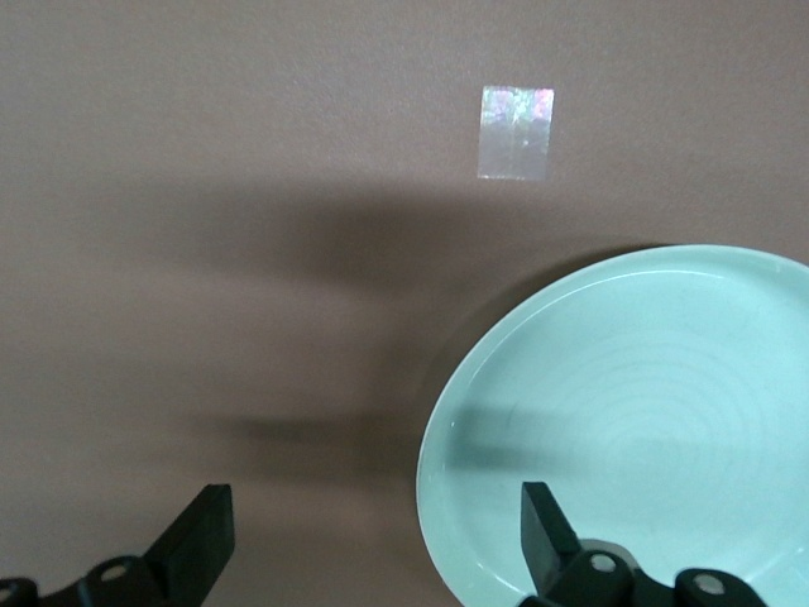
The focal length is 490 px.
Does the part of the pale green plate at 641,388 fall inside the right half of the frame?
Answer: Yes.
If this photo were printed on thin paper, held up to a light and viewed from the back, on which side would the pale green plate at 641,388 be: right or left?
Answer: Left.
